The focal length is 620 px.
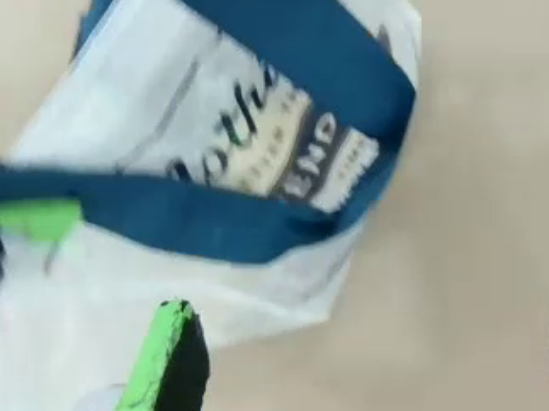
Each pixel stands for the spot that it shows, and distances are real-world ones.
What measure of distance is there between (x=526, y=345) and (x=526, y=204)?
4.03 inches

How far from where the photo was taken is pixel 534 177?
1.368 feet

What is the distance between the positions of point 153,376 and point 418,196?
1.171 feet

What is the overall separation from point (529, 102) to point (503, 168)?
0.171ft

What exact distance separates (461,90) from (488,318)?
0.552 feet

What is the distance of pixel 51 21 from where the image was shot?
57.5 centimetres

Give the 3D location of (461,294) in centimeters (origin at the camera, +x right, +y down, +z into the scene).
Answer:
(13.5, 6.6, 43.4)

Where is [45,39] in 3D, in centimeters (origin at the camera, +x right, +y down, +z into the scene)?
(-23.1, -16.2, 57.6)

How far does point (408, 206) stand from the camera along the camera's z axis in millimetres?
449

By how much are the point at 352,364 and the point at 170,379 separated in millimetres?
360

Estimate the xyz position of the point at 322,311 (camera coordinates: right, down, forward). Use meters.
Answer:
(0.035, 0.081, 0.464)

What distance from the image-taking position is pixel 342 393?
46.3 cm

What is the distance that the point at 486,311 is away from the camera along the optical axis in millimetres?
427

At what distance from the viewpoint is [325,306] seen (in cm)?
46.4

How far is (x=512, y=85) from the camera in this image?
1.392 ft

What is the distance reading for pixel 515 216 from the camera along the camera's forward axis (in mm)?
421

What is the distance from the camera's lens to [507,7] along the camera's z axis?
16.75 inches
